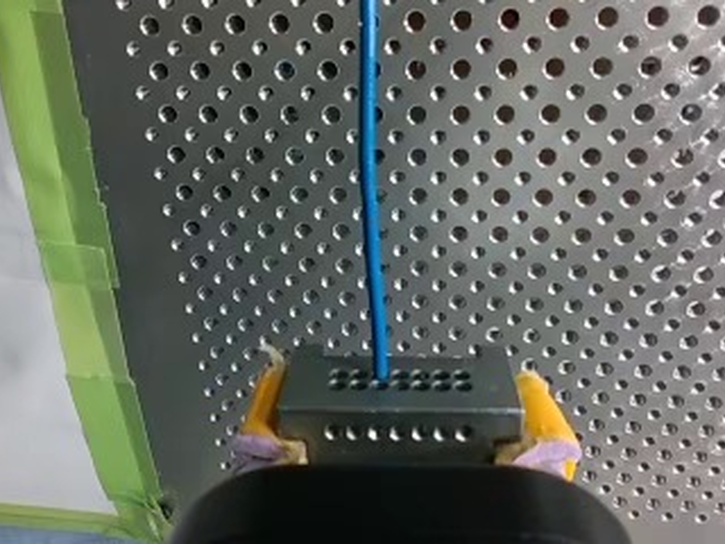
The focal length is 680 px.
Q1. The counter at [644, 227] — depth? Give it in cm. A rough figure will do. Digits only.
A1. 32

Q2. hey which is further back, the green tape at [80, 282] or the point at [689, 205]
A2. green tape at [80, 282]

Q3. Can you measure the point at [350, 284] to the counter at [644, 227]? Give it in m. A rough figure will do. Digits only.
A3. 0.15

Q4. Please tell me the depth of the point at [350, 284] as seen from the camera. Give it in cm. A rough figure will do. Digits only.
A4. 37

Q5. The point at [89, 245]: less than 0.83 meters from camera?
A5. yes

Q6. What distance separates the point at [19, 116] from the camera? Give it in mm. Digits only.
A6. 349

